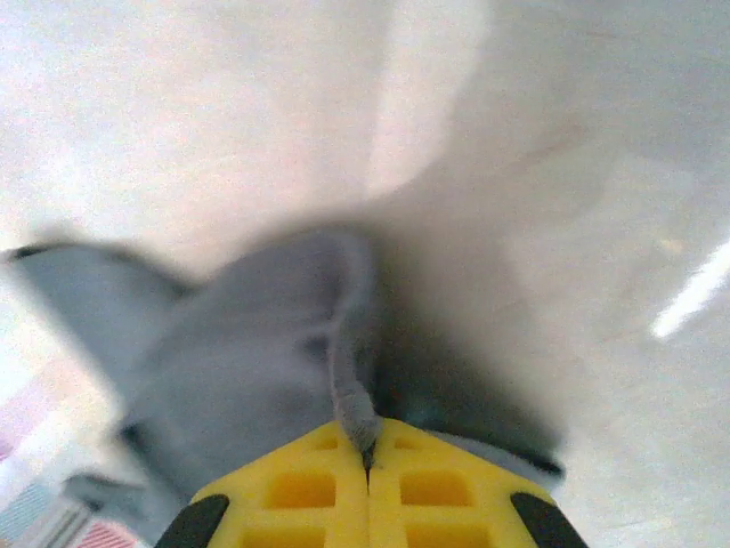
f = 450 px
How far away does the spot at (35, 298) sit from the point where this was shot?
(1) 22.6 inches
(2) 13.3 inches
(3) 4.6 inches
(4) 7.8 inches
=> (4)
please estimate depth for the spot at (501, 486)
(1) 4.9 inches
(2) 2.5 inches
=> (2)
Is the spot at (496, 475) nearer to the camera than the spot at (330, 156), or the other way round?
(1) the spot at (496, 475)
(2) the spot at (330, 156)
=> (1)
What's the spatial distance between the spot at (595, 361) and the spot at (501, 486)?
(1) 1.4 inches
(2) 2.5 inches
(3) 8.1 inches
(4) 4.5 inches
=> (2)
camera to the spot at (464, 140) longer than camera to the spot at (325, 469)?
(1) Yes
(2) No
=> (1)
please estimate depth for the spot at (595, 361)
(1) 46.8 inches
(2) 21.3 inches
(3) 9.7 inches
(4) 4.4 inches
=> (4)
Estimate, in the real 3D scene, the distance from the spot at (325, 469) to the spot at (35, 298).
(1) 25.7 inches
(2) 7.5 inches
(3) 13.9 inches
(4) 47.5 inches
=> (2)
